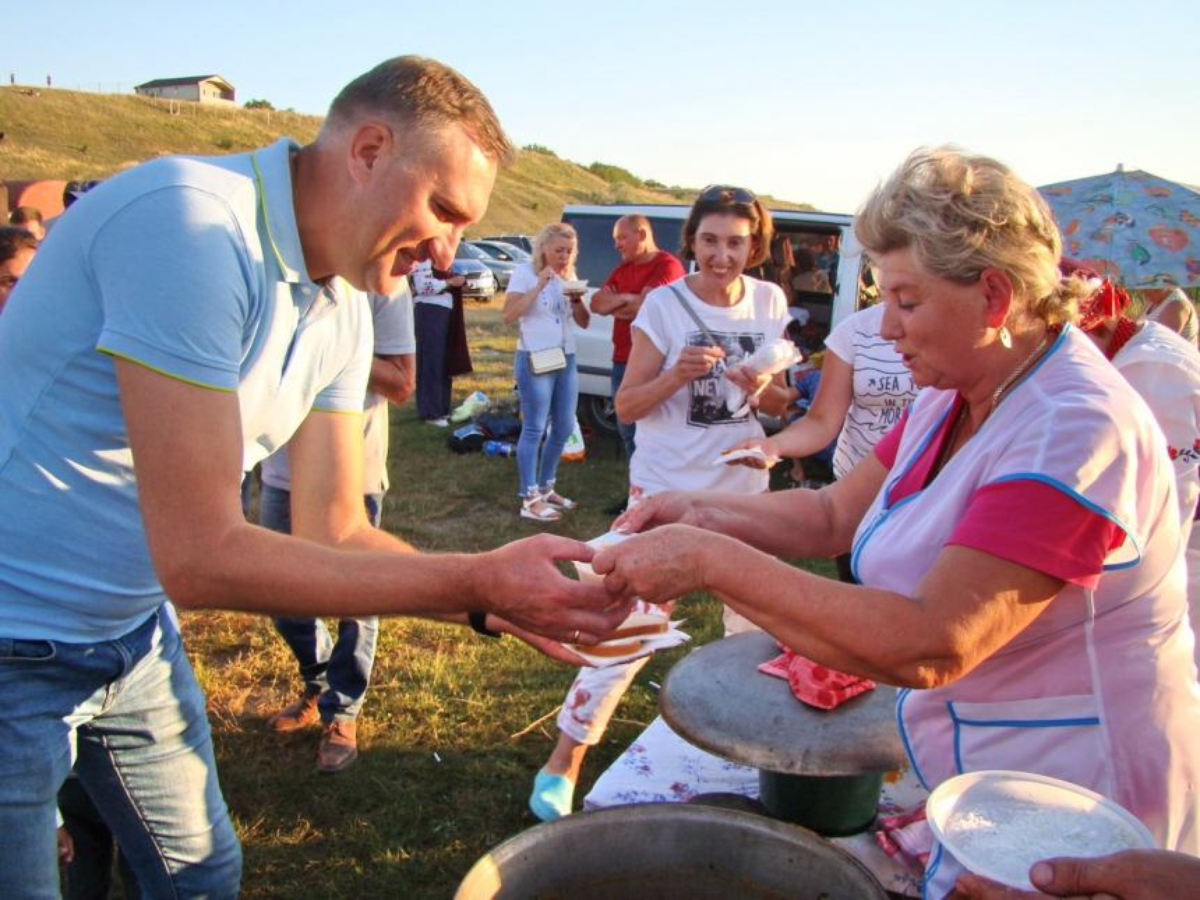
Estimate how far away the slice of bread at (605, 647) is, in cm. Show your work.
Edges: (574, 652), (641, 644)
Real span ≈ 17.6 cm
Span in the image = √((641 − 574)² + (652 − 644)²) = 67 px
Focal length ≈ 880 px
Depth = focal length × real span ÷ span in the image = 880 × 17.6 ÷ 67 = 231.2 cm
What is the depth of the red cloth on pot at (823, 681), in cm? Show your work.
Edges: (758, 666), (875, 687)
Real span ≈ 35.6 cm
Span in the image = √((875 − 758)² + (687 − 666)²) = 119 px
Depth = focal length × real span ÷ span in the image = 880 × 35.6 ÷ 119 = 263.3 cm
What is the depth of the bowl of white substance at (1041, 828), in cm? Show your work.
Edges: (932, 792), (1153, 847)
Real span ≈ 38.1 cm
Span in the image = √((1153 − 932)² + (847 − 792)²) = 228 px
Depth = focal length × real span ÷ span in the image = 880 × 38.1 ÷ 228 = 147.1 cm
